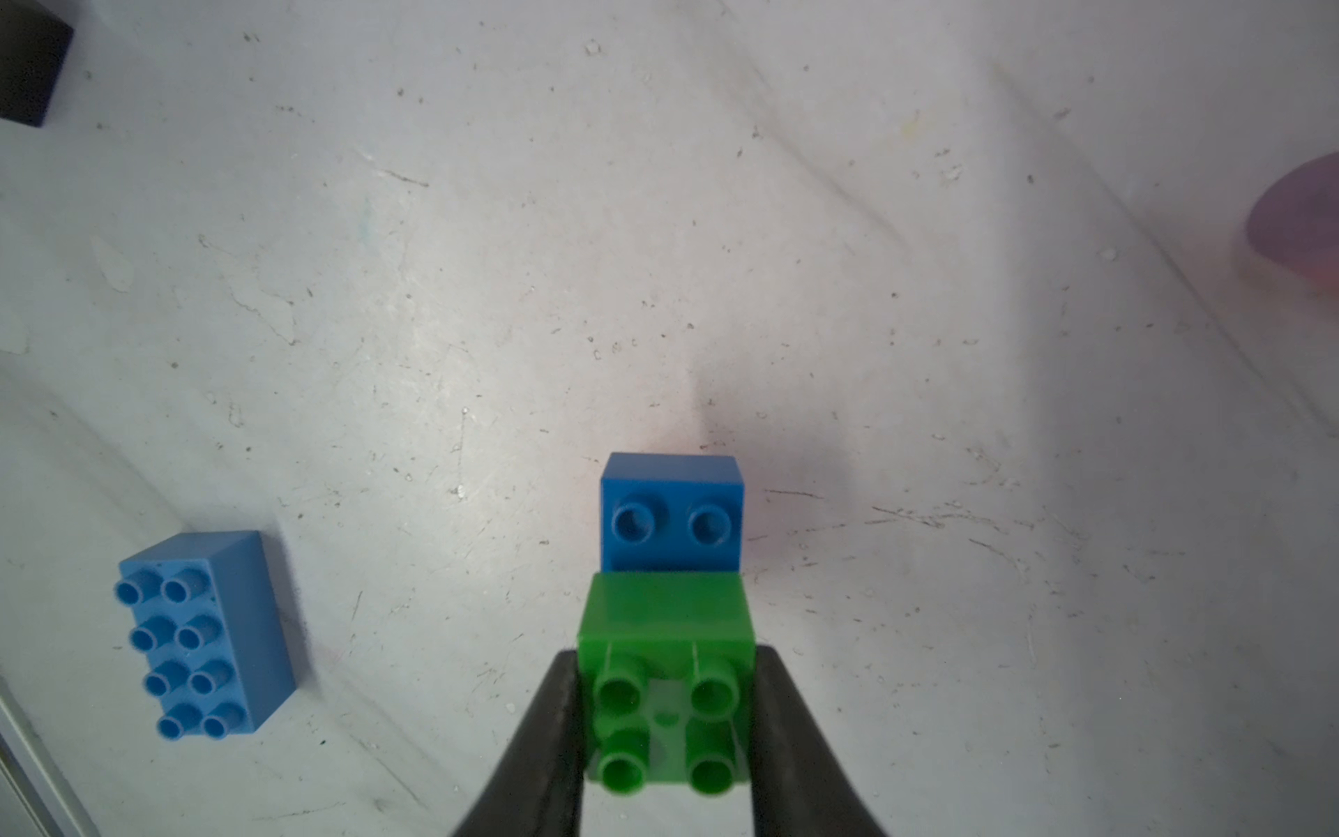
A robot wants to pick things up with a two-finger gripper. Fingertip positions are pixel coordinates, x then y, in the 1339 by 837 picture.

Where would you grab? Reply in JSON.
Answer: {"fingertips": [[169, 519], [272, 721]]}

